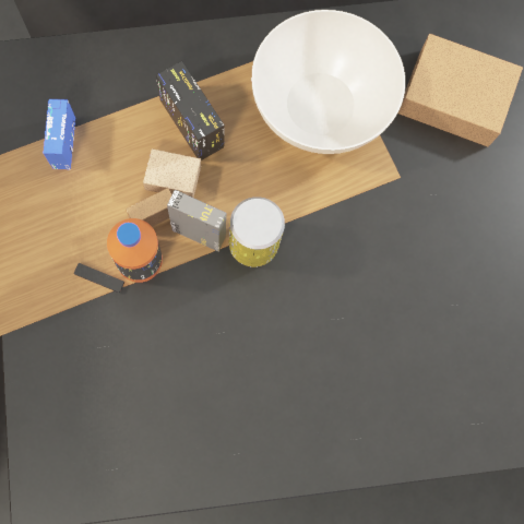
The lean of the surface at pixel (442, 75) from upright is 90°.
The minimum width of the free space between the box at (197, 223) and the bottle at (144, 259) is 3.1 cm.
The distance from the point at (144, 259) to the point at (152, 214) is 9.4 cm.
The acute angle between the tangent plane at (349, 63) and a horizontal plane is 42°.
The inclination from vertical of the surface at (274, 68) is 41°.
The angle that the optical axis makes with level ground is 76°.
